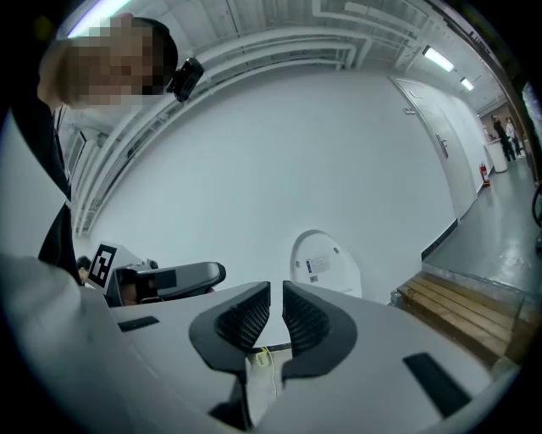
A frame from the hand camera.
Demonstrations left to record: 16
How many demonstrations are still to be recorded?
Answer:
There are 16 demonstrations still to be recorded.
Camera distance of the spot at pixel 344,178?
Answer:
84 centimeters.
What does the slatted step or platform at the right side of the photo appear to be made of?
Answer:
It appears to be made of wood.
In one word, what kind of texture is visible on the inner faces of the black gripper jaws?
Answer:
Ridged
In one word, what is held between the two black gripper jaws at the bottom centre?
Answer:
Nothing
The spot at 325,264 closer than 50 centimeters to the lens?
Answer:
No.
